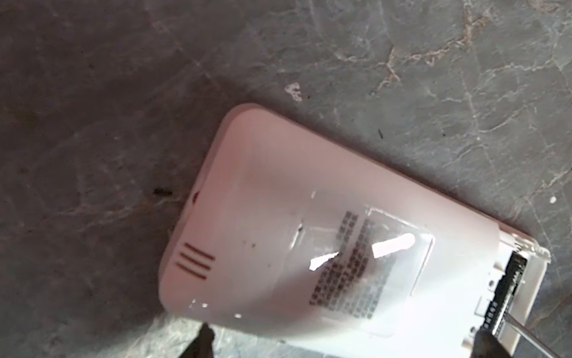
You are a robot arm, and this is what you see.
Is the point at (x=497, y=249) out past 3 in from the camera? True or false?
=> True
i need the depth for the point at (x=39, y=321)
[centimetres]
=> Depth: 12.1 cm.
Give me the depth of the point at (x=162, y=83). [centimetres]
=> Its depth is about 11.3 cm.
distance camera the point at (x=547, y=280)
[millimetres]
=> The camera is 161 mm from the point at (x=547, y=280).
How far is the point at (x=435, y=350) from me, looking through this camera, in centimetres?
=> It's 13.3 cm away.
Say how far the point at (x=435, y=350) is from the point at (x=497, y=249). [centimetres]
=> Somewhere around 3.6 cm.
